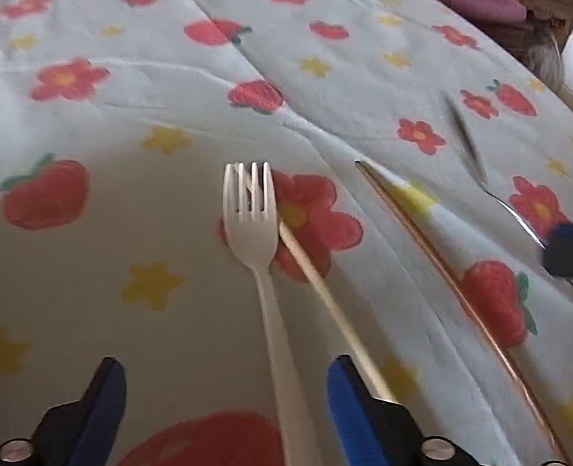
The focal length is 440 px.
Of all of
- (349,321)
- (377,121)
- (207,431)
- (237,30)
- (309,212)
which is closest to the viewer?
(207,431)

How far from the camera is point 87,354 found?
15.2 centimetres

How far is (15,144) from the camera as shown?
21.2 cm

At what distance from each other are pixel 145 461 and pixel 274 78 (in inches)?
9.67

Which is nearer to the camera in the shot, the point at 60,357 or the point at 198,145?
the point at 60,357

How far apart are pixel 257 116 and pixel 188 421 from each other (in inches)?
7.06

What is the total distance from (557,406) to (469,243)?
0.100 metres

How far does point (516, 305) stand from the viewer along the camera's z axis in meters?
0.206

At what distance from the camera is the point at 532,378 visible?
0.596 feet

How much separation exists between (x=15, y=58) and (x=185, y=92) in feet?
0.487

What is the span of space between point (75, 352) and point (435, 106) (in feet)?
0.940

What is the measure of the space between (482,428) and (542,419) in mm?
38

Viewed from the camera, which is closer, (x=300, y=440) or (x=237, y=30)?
(x=300, y=440)

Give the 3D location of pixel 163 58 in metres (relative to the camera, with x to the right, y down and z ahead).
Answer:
(-0.084, -0.126, 0.284)

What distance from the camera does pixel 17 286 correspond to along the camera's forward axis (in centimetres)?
16.2

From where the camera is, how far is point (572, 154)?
31.7 centimetres

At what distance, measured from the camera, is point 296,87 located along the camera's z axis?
0.284m

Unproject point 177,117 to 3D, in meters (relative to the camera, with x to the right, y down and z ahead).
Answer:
(-0.063, -0.069, 0.245)

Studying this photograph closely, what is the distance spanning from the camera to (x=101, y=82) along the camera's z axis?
25.7cm

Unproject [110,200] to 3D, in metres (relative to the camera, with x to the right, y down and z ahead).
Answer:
(-0.085, -0.016, 0.200)

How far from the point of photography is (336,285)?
193 millimetres

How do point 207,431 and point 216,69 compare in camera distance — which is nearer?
point 207,431

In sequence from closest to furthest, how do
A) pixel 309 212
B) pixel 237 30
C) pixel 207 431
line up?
pixel 207 431 → pixel 309 212 → pixel 237 30
